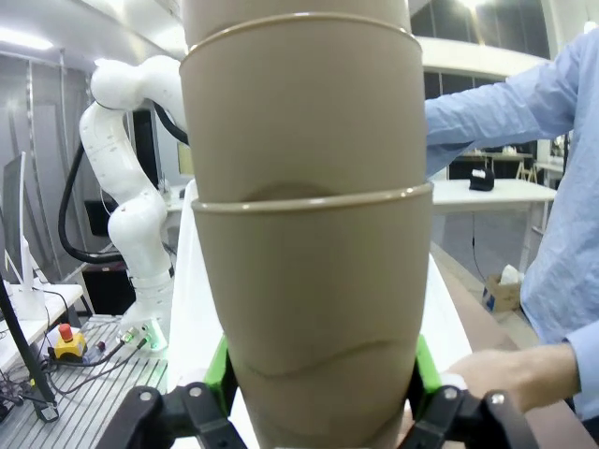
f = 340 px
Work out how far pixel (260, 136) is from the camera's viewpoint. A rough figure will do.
0.08 meters
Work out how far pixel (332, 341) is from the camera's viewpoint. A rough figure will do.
0.09 meters
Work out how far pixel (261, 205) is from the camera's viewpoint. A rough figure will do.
0.08 meters
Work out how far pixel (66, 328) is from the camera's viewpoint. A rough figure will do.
0.72 meters
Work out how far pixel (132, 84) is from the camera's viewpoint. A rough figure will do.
0.62 meters
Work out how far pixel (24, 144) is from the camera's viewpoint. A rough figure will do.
2.54 meters
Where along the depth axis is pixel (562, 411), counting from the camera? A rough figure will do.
0.32 meters
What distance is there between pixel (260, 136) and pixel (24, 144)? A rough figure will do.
3.86 meters
